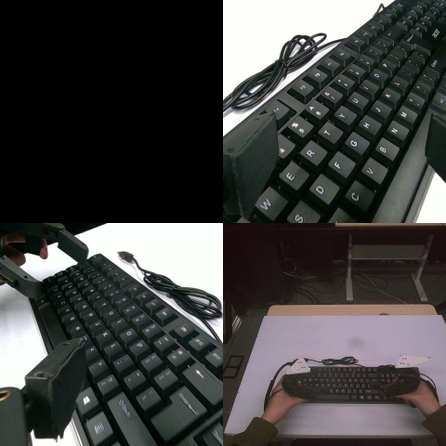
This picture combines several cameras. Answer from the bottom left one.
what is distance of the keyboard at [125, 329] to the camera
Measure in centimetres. 19.6
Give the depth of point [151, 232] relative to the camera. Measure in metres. 0.382
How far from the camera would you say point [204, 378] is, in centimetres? 13.5
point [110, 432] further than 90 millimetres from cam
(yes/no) Yes.
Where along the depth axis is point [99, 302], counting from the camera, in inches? 9.3
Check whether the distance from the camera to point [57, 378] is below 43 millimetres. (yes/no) No.
